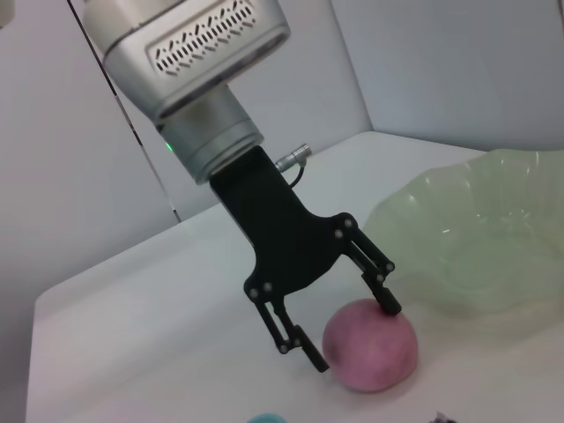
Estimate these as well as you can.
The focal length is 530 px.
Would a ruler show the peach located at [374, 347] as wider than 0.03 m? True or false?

true

